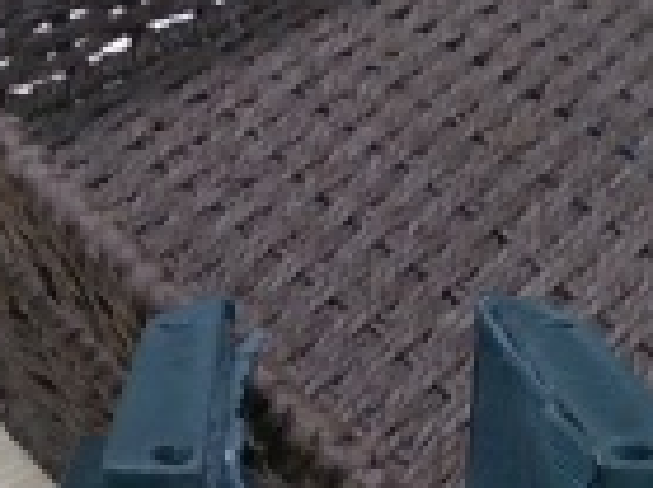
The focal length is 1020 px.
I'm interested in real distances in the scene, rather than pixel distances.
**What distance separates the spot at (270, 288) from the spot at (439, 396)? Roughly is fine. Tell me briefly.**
About 2 inches apart.

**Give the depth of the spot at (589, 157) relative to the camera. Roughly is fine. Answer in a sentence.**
It's roughly 11 inches from the lens.

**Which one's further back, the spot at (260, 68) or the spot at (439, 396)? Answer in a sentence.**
That would be the spot at (260, 68).

